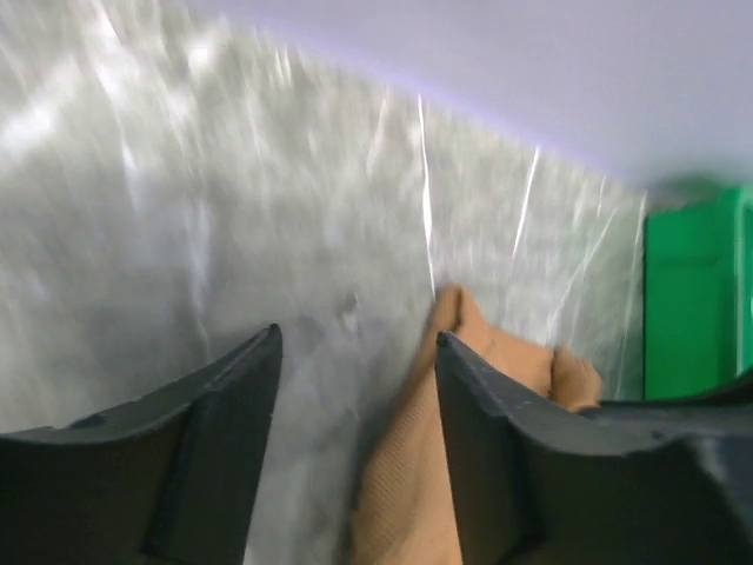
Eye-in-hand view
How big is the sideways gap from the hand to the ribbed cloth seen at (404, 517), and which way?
17mm to the right.
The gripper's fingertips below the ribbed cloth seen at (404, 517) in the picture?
No.
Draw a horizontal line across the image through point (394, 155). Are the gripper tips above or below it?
Below.
